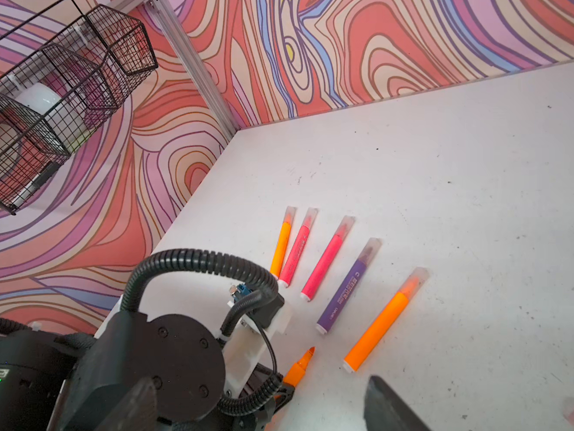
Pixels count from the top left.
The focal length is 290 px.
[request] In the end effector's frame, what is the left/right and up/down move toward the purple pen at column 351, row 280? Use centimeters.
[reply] The sideways and vertical offset from the gripper's axis to the purple pen at column 351, row 280 is 11.6 cm right and 13.4 cm down.
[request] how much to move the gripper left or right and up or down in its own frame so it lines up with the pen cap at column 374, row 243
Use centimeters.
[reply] In the gripper frame, pointing the fingers straight at the pen cap at column 374, row 243 calls for a shift of 15.5 cm right and 10.5 cm down.
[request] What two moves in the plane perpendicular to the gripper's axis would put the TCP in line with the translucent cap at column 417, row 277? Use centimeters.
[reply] The gripper should go 18.5 cm right and 11.3 cm down.
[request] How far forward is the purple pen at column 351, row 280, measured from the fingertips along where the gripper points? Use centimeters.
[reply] 24.1 cm more.
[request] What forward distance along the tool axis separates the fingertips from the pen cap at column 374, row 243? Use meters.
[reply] The pen cap at column 374, row 243: 0.282 m.
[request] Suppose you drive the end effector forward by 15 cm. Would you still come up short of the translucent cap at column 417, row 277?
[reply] yes
